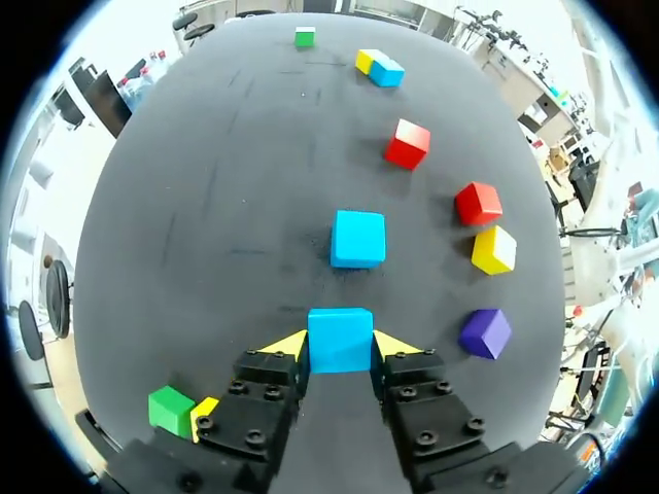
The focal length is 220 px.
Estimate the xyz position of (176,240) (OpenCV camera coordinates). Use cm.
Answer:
(-13.3, -0.9, 14.1)

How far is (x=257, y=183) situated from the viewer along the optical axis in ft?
0.528

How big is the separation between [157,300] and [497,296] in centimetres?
30.6

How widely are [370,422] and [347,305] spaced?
98 mm

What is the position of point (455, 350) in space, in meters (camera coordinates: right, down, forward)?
(0.098, 0.083, 0.150)

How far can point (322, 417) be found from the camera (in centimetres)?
12.5

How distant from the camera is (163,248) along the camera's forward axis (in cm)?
13.7

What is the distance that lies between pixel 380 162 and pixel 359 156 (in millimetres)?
19

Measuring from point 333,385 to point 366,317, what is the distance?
0.075 m

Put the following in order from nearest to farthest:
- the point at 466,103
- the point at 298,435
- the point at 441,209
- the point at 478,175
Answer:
the point at 298,435, the point at 441,209, the point at 478,175, the point at 466,103

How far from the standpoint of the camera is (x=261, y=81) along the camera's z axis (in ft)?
0.636

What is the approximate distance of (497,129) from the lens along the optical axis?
0.240 meters

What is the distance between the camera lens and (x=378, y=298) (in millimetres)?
153

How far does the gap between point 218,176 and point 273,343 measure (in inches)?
5.61

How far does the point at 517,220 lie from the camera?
0.196 m

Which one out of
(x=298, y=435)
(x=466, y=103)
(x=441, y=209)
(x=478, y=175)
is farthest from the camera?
(x=466, y=103)

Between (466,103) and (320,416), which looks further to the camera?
(466,103)

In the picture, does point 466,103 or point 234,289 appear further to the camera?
point 466,103

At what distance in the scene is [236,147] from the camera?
167 millimetres

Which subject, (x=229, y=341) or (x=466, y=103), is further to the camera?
(x=466, y=103)

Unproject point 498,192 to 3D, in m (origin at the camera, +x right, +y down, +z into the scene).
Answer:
(0.190, -0.070, 0.200)

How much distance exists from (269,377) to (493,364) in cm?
20.6

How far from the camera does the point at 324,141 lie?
7.06 inches
